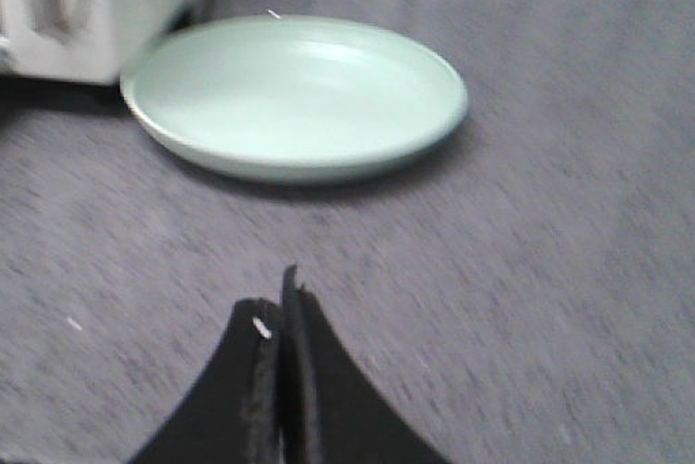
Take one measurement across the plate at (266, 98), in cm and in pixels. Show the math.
True size ≈ 18.7 cm
Edges: (126, 100), (466, 100)
Size in pixels = 466 − 126 = 340 px
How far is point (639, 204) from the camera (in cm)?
33.7
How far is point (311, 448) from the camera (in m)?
0.071
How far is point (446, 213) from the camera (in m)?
0.328
